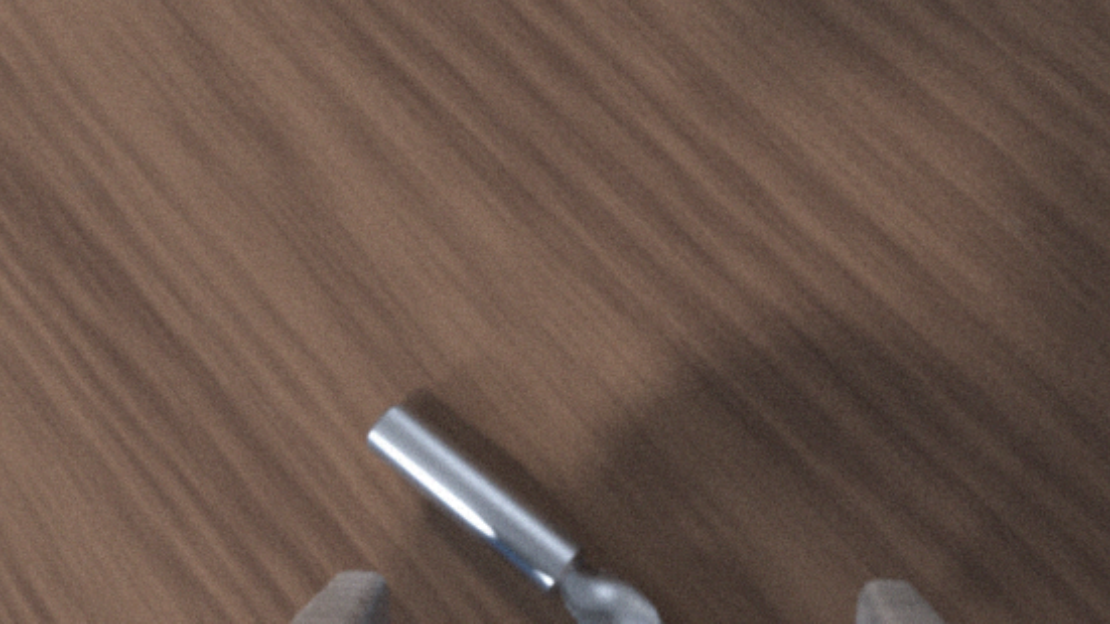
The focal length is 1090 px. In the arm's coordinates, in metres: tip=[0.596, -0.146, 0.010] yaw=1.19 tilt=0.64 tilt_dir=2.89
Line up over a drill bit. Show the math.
Drill bit: pixel (502, 520)
Where the gripper would land if it went straight down: (628, 621)
Offset right in the picture ≈ -0.014 m
Offset up in the picture ≈ 0.010 m
Picture right, in the arm's axes = (cos(yaw), sin(yaw)) = (cos(1.19), sin(1.19)) = (0.372, 0.928)
Picture up, in the arm's axes = (-sin(yaw), cos(yaw)) = (-0.928, 0.372)
Move = offset right × picture right + offset up × picture up = -0.014 × (0.372, 0.928) + 0.010 × (-0.928, 0.372) = (-0.014, -0.009) m
Goal = tip + move = (0.596, -0.146) + (-0.014, -0.009) = (0.582, -0.155) m
Length of the move = √((-0.014)² + (-0.009)²) = 0.017 m
Lined up already (within 0.02 m)? 0.017 < 0.02, so yes
